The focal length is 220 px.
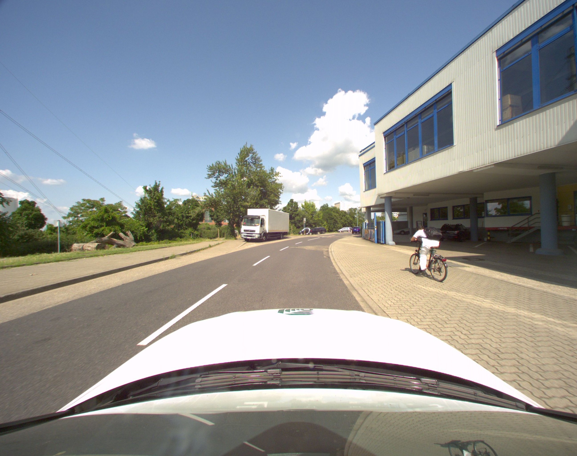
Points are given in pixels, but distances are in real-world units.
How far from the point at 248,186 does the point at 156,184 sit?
1413cm

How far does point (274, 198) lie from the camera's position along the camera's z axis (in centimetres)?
2951

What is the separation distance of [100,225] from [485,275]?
34856 mm

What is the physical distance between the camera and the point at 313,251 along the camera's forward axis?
1415 centimetres

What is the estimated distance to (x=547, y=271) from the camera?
718 centimetres

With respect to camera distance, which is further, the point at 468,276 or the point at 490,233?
the point at 490,233

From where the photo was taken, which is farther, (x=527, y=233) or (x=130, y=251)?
(x=527, y=233)

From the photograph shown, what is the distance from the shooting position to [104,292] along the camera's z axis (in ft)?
16.7

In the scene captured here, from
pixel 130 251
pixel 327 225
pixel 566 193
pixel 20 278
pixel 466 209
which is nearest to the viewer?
pixel 20 278

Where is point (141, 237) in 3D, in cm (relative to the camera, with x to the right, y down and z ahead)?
(-2048, 137, 2930)

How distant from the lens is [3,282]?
5.47 meters

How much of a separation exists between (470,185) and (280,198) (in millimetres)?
21207

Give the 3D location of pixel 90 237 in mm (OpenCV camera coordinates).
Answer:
(-24163, 1208, 25844)

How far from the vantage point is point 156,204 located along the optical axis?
32.1 metres

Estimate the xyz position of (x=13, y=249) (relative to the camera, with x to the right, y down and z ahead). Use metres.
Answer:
(-23.81, 1.90, 18.44)

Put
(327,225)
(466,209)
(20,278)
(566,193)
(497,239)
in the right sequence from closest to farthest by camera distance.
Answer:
1. (20,278)
2. (566,193)
3. (497,239)
4. (466,209)
5. (327,225)

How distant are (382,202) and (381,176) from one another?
533 centimetres

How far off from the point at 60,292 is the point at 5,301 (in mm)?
772

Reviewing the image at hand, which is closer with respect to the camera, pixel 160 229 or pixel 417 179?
pixel 417 179

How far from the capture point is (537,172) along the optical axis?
1108cm

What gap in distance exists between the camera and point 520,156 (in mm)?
8980

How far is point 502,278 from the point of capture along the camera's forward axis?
6.03m

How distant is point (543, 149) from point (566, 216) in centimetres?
1141
